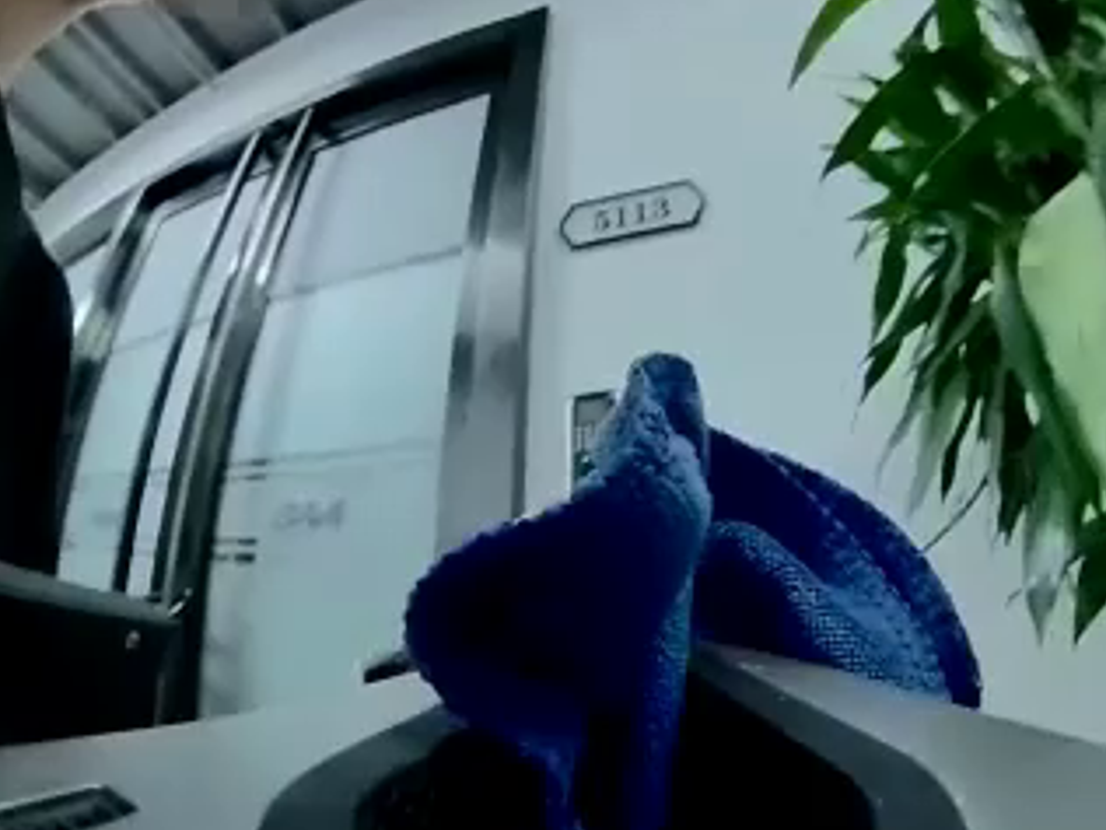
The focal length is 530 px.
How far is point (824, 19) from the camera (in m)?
0.50
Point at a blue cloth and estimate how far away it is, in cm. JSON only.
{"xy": [554, 632], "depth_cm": 7.7}
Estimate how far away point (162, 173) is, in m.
1.64
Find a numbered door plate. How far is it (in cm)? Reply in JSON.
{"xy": [666, 208], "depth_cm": 92.6}
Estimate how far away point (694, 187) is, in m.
0.93
